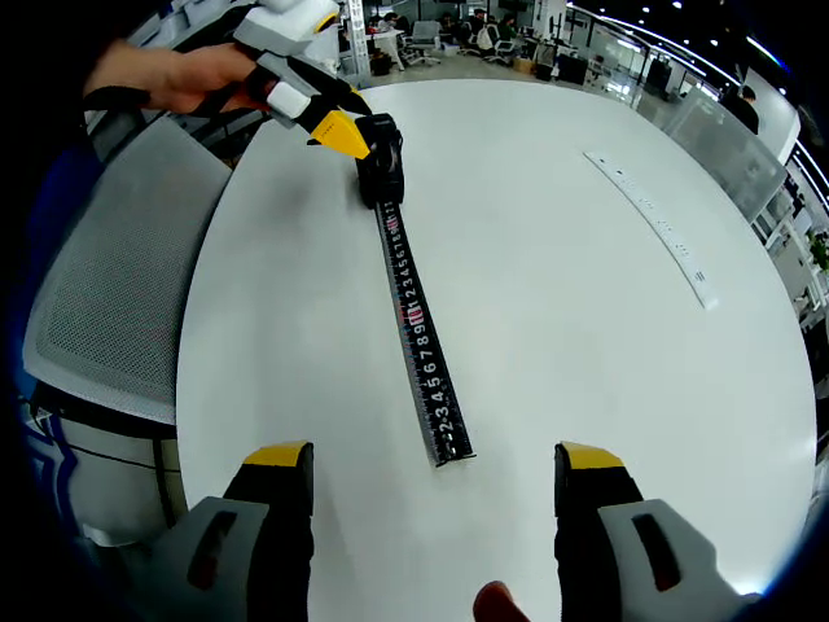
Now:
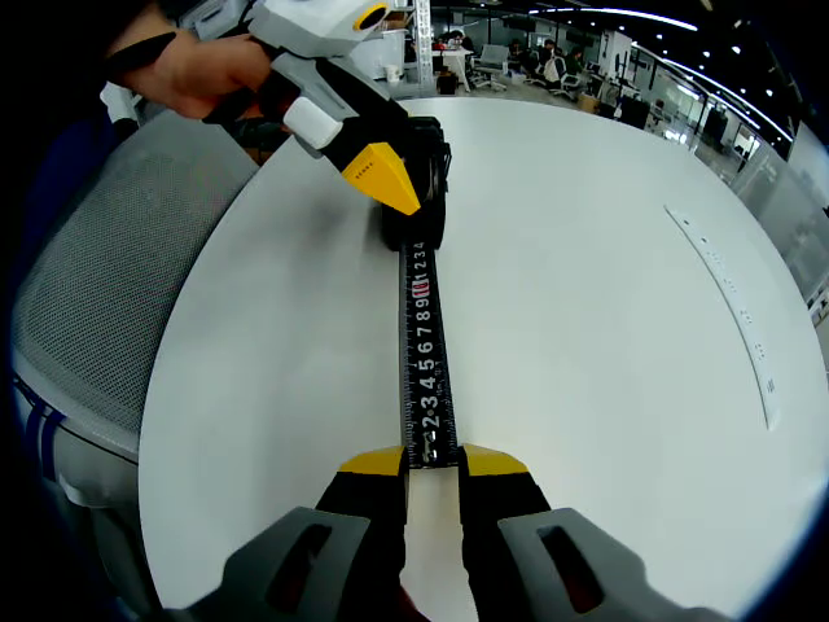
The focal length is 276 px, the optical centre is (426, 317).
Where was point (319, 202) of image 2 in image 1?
[301, 187]
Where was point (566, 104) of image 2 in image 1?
[501, 70]
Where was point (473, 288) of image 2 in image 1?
[431, 224]
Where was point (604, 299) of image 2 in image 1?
[528, 219]
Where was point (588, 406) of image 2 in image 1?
[526, 285]
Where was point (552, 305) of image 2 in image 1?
[488, 227]
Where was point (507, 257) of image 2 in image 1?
[452, 201]
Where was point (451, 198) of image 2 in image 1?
[405, 168]
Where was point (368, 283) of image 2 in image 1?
[356, 233]
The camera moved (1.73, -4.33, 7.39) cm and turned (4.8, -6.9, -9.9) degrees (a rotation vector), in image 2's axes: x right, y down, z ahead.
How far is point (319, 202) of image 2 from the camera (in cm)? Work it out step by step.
Same point in image 1: (301, 187)
Lens distortion: too large to triangulate
Depth ≈ 25.1 cm
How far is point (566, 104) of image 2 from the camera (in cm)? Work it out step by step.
Same point in image 1: (501, 70)
Lens distortion: too large to triangulate
Depth ≈ 289.1 cm
